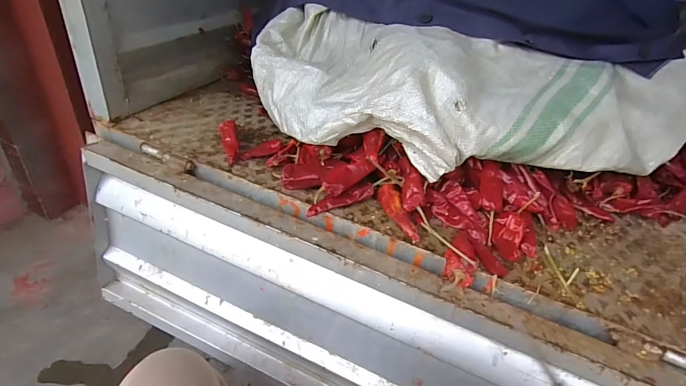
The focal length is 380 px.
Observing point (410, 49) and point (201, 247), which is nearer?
point (410, 49)

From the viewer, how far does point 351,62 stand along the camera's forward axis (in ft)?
1.837

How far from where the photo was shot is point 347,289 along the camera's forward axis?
472mm

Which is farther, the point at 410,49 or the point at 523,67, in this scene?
the point at 523,67

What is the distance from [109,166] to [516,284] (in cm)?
54.9

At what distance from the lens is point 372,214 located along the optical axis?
48.7 cm

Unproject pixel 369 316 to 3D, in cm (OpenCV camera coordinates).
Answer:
(3.2, 15.1, 46.2)

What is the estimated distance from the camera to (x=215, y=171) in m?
0.523

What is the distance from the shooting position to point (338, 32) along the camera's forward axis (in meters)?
0.604

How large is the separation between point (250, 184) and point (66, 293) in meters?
0.769

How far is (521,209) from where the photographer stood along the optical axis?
0.477m

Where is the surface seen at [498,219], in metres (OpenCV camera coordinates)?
(0.194, 0.033, 0.473)

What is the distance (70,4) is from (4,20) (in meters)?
0.629

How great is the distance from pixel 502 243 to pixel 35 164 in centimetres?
122.2

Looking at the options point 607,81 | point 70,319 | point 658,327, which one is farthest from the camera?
point 70,319

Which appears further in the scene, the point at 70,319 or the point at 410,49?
the point at 70,319

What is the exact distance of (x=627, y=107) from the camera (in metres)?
0.529

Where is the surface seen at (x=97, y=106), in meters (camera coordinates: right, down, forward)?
(-0.363, -0.129, 0.560)

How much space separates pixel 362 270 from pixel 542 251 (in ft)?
0.767

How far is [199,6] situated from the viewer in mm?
709

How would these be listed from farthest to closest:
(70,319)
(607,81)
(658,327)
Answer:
(70,319) → (607,81) → (658,327)

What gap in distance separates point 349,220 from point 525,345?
0.231m

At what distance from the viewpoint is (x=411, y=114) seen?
431mm
